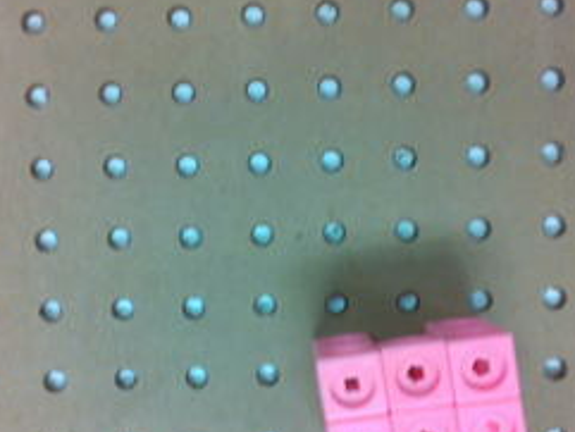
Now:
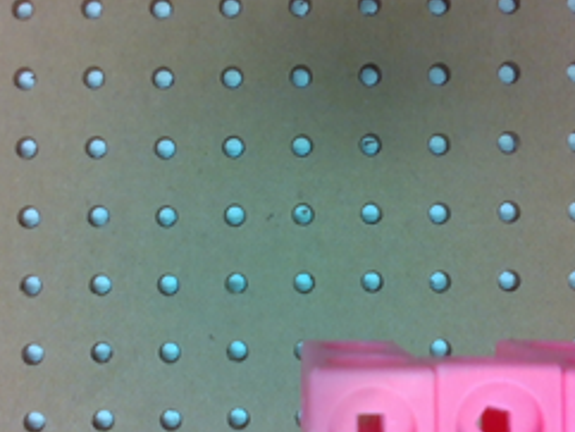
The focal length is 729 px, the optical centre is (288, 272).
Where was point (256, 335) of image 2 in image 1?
[286, 358]
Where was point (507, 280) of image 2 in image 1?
[548, 298]
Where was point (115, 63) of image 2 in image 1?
[132, 77]
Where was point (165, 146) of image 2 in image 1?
[187, 164]
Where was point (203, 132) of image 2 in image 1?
[228, 148]
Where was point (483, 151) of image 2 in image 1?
[524, 164]
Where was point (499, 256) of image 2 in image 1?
[541, 274]
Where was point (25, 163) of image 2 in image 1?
[40, 184]
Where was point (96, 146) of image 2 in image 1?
[115, 166]
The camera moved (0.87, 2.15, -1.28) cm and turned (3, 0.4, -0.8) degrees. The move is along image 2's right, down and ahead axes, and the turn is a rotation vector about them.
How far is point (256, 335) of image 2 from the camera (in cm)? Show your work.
In image 1: (286, 358)
Lens distortion: small
Without the rotation = (286, 358) rotated by (-3, -0.4, 0.8) degrees = (279, 397)
Shift in y = 397 - 335 = 62 px
Pixels from centre = 397 - 272 = 125 px
Depth = (focal length * move down - pixels from centre * move ahead) / shift = (729 * 2.15 - 125 * (-1.28)) / 62 = (1567.35 - (-160)) / 62 = 1727.35 / 62 = 27.9 cm
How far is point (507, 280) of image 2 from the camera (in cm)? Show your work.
In image 1: (548, 298)
Lens distortion: small
Without the rotation = (548, 298) rotated by (-3, -0.4, 0.8) degrees = (542, 340)
Shift in y = 340 - 280 = 60 px
Pixels from centre = 340 - 272 = 68 px
Depth = (focal length * move down - pixels from centre * move ahead) / shift = (729 * 2.15 - 68 * (-1.28)) / 60 = (1567.35 - (-87.04)) / 60 = 1654.39 / 60 = 27.6 cm
